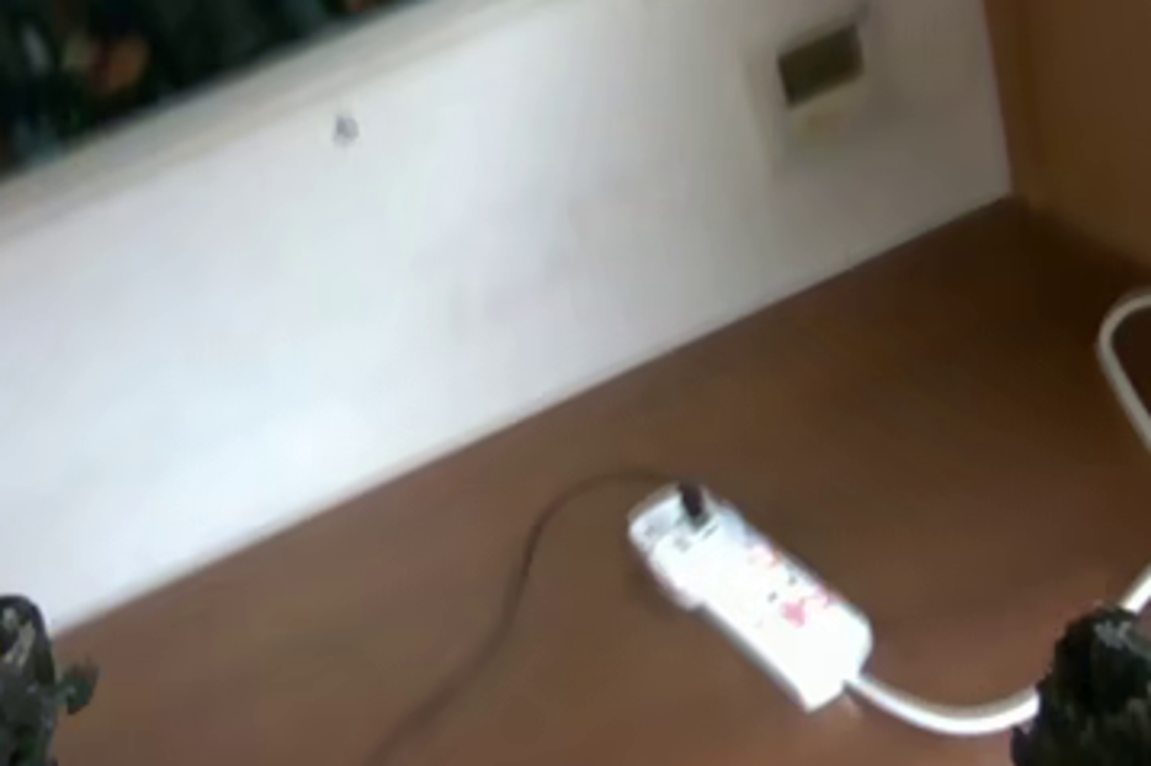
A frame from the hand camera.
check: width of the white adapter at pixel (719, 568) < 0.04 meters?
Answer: No
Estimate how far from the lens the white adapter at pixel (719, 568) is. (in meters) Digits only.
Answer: 0.717
